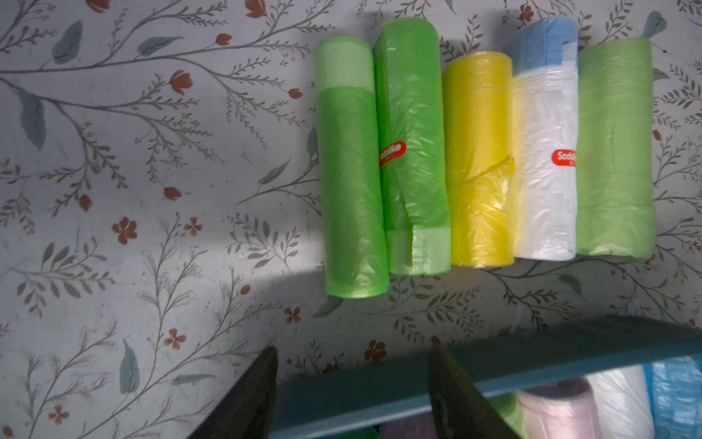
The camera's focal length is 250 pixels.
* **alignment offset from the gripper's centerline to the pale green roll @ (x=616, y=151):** right by 16.9 centimetres, then up by 5.3 centimetres
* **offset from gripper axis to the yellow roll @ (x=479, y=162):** right by 7.9 centimetres, then up by 4.8 centimetres
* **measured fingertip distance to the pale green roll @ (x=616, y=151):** 20.1 centimetres
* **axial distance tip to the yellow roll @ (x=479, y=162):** 8.7 centimetres
